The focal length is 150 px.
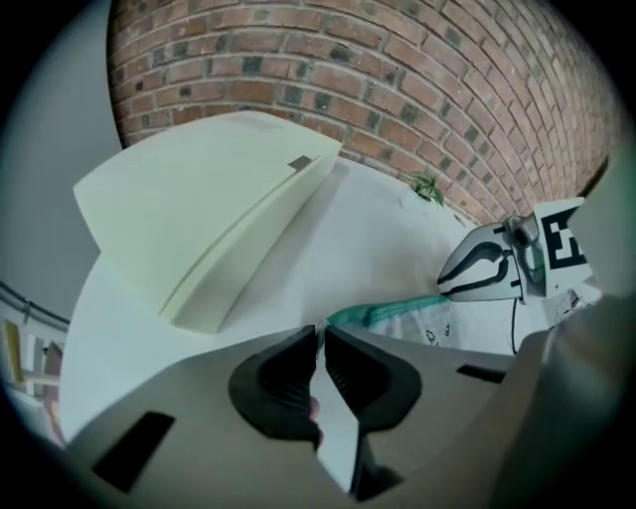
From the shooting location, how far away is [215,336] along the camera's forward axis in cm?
9.1

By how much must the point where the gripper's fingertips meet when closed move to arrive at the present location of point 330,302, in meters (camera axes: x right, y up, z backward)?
(0.002, 0.009, -0.022)

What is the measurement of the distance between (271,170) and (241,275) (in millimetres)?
90

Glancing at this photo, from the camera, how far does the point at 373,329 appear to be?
0.12 m

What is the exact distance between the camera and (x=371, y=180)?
309 mm

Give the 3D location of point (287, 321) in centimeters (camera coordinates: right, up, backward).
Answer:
(-2.5, -5.5, -11.3)

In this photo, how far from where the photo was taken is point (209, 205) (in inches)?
3.10

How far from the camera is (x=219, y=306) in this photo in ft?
0.28

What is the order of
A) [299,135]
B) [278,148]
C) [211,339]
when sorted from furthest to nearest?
1. [299,135]
2. [278,148]
3. [211,339]

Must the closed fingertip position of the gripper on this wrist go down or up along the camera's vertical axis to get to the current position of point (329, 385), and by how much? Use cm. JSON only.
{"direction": "down", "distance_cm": 4.7}

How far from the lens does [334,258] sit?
0.16 meters

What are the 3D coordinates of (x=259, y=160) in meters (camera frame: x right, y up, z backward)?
(-0.055, 0.086, -0.120)

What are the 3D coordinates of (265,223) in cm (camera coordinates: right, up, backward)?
(-3.9, 2.2, -10.5)

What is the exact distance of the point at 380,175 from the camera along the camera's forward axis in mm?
348

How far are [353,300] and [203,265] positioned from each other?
0.12m

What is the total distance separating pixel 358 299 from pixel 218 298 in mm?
118

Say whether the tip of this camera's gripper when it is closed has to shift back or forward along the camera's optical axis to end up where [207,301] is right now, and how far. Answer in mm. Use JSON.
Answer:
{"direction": "back", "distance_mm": 41}

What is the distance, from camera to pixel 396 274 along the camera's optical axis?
171 mm

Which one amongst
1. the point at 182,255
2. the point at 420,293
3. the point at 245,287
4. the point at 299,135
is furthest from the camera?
the point at 299,135

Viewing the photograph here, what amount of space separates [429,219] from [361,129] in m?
0.26

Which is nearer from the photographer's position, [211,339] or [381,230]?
[211,339]

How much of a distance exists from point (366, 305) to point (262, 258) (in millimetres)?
105

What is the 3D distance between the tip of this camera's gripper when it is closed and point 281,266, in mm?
66

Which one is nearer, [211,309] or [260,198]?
[211,309]

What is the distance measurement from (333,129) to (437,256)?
0.35 m

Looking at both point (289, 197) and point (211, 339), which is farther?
point (289, 197)

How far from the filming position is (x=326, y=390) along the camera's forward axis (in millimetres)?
90
